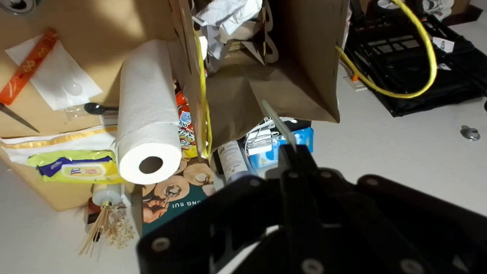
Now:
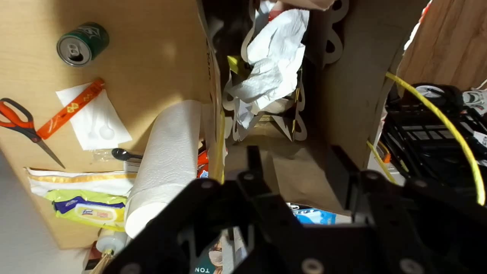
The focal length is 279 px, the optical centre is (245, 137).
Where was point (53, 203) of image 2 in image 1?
[37, 168]
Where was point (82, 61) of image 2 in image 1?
[26, 8]
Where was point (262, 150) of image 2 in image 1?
[238, 77]
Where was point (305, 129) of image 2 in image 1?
[276, 49]
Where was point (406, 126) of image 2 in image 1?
[371, 42]
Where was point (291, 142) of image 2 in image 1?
[264, 66]
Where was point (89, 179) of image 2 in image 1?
[68, 139]
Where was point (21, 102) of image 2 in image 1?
out of view
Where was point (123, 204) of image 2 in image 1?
[109, 157]
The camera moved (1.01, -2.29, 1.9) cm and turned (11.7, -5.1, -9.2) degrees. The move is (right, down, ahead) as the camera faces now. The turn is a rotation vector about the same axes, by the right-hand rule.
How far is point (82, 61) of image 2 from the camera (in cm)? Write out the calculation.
Match in image 1: (26, 8)
Lens distortion: small
Corrected for the turn = (26, 8) rotated by (-11.7, 5.1, 9.2) degrees = (94, 51)
Shift in x = 94 − 82 = 12 px
Pixels from centre = 94 − 245 = -151 px
Depth = (focal length × move right − pixels from centre × move ahead) / shift = (279 × 1.01 − (-151) × 1.9) / 12 = (281.79 − (-286.9)) / 12 = 568.69 / 12 = 47.4 cm
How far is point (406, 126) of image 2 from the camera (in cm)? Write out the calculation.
Match in image 1: (371, 42)
Lens distortion: small
Corrected for the turn = (371, 42) rotated by (-11.7, 5.1, 9.2) degrees = (406, 122)
Shift in y = 122 − 126 = -4 px, too small to triangulate
Depth by eye ≈ 141.6 cm
